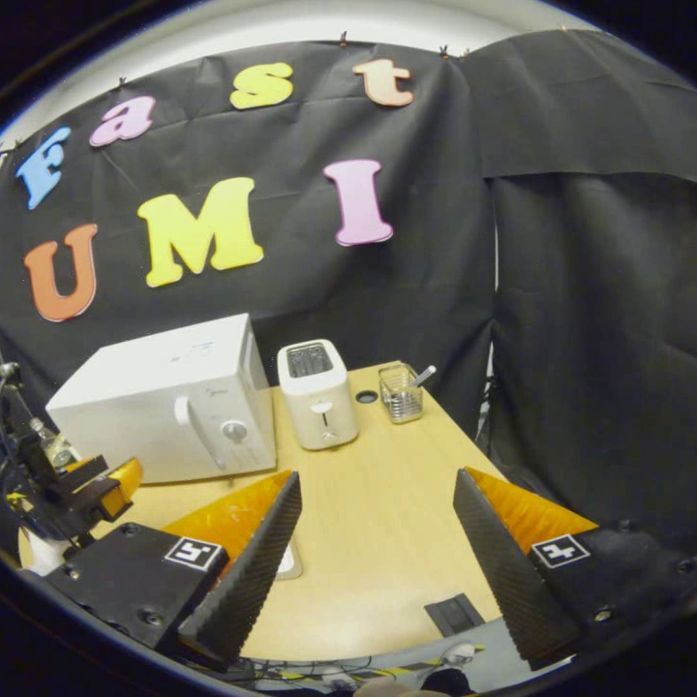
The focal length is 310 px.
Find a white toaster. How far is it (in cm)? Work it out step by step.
Position in the image: (312, 371)
Edges: (285, 401), (348, 388)
Apparent span = √((348 − 285)² + (401 − 388)²) = 64 px
Actual span ≈ 11.4 cm
Distance = focal length × actual span / apparent span = 310 × 11.4 / 64 = 55.2 cm
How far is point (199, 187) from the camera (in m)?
0.671
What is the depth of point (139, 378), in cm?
41.2
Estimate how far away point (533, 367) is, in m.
0.836
